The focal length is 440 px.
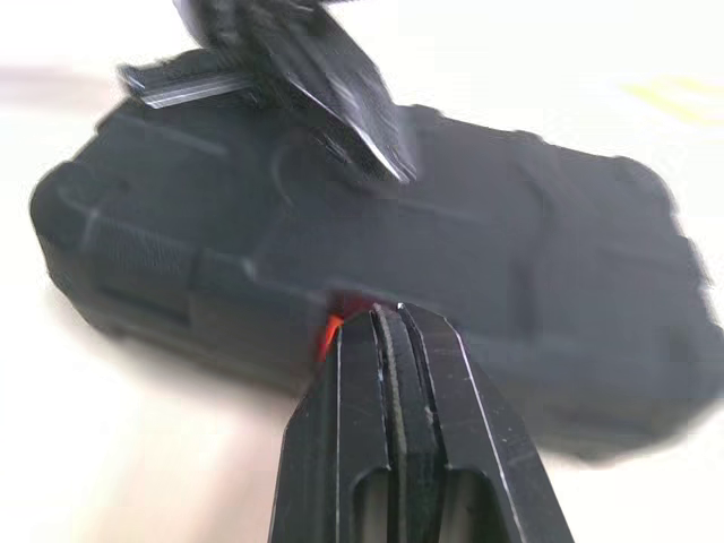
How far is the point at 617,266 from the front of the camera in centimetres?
15.6

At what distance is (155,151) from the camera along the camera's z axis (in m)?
0.157

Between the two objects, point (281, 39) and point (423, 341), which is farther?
point (281, 39)

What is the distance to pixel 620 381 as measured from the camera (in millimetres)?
131

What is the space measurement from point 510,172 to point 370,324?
5.05 inches

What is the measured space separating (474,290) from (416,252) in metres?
0.021

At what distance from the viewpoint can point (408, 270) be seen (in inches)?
5.27

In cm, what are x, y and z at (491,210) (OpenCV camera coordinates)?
(4.6, -2.3, 16.0)

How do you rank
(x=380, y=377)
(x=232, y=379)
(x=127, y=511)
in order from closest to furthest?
(x=380, y=377) < (x=127, y=511) < (x=232, y=379)

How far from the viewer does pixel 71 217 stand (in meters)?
0.137

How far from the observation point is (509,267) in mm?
142

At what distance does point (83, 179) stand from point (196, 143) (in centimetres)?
3.8

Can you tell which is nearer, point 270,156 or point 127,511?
point 127,511

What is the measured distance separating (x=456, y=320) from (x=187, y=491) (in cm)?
9.4

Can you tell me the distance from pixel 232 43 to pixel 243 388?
11.9 centimetres

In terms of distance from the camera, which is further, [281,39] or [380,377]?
[281,39]

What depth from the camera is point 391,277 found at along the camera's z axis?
0.430ft

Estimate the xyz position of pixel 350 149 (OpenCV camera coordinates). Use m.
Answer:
(-0.004, -0.040, 0.146)

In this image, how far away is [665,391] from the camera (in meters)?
0.133

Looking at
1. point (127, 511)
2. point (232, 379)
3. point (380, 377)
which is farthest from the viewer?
point (232, 379)

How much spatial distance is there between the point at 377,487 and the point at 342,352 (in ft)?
0.072

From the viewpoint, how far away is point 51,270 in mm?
149

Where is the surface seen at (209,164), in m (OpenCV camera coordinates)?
(-0.052, -0.038, 0.155)
